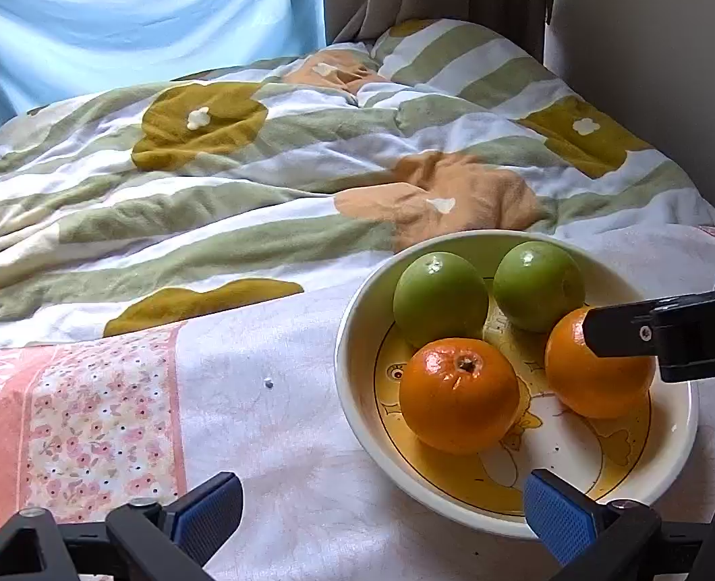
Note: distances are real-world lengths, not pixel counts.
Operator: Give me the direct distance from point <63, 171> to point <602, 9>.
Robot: Approximately 1255 millimeters.
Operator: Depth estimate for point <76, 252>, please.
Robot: About 675 millimeters.
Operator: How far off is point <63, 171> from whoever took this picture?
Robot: It's roughly 832 millimeters from the lens.
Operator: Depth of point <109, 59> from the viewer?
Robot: It's about 1191 millimeters away.
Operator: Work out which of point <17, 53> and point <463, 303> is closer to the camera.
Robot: The closer one is point <463, 303>.
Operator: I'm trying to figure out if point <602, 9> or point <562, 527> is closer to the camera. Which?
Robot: Point <562, 527> is in front.
